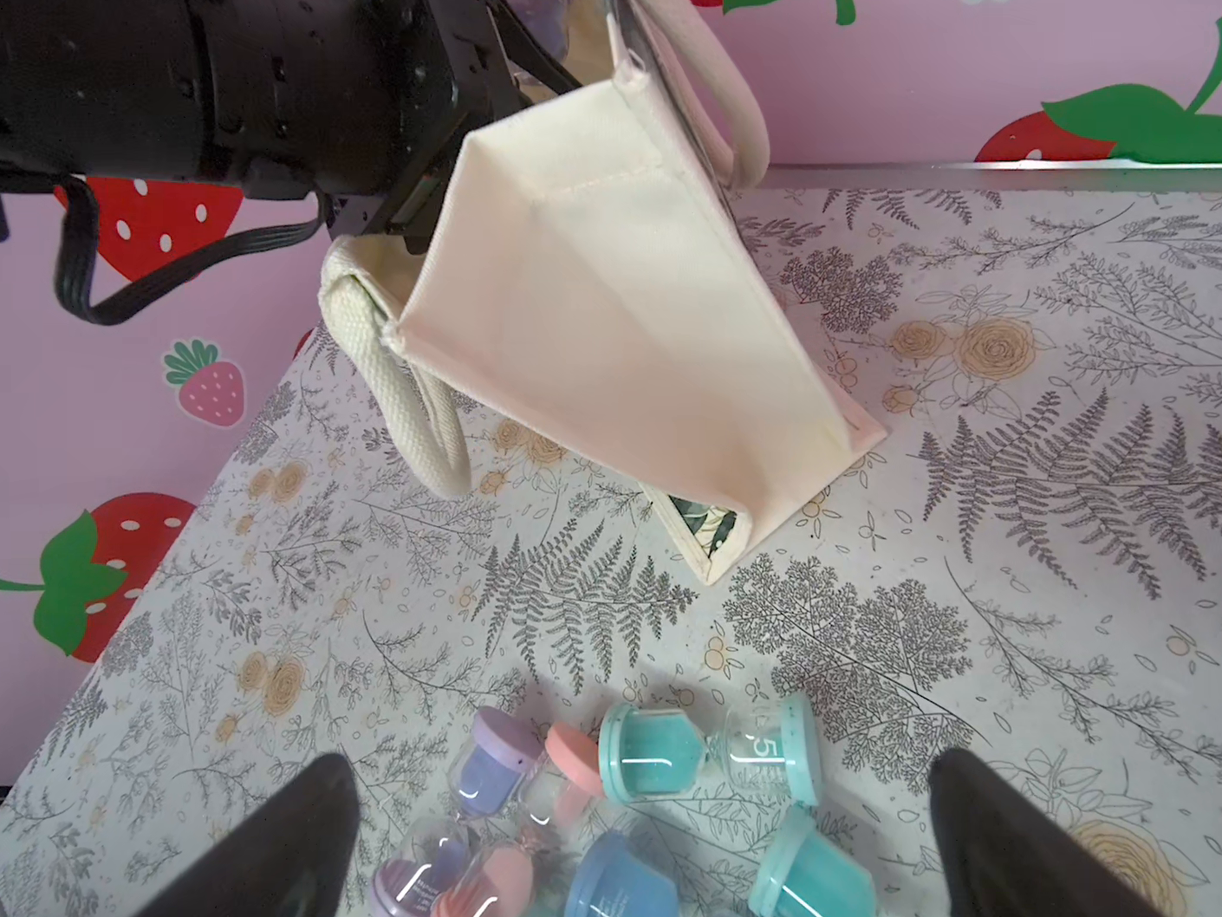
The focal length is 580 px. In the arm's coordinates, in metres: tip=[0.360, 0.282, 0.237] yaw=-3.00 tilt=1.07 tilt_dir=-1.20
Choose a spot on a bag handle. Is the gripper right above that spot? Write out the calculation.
Bag handle: at (680, 19)
Spot straight below the gripper: (811, 831)
Offset right in the image ~ 0.019 m (as if seen from straight overhead; perspective puts the point's pixel left of the landing spot)
Offset up in the image ~ 0.188 m
Image right, in the arm's axes = (cos(yaw), sin(yaw)) = (cos(-3.00), sin(-3.00)) = (-0.990, -0.141)
Image up, in the arm's axes = (-sin(yaw), cos(yaw)) = (0.141, -0.990)
Move = offset right * image right + offset up * image up = 0.019 * (-0.990, -0.141) + 0.188 * (0.141, -0.990) = (0.008, -0.189) m
Target = tip + move = (0.360, 0.282) + (0.008, -0.189) = (0.368, 0.093) m
Length of the move = sqrt(0.008**2 + (-0.189)**2) = 0.189 m
Lined up (within 0.02 m)? 0.189 >= 0.02, so no
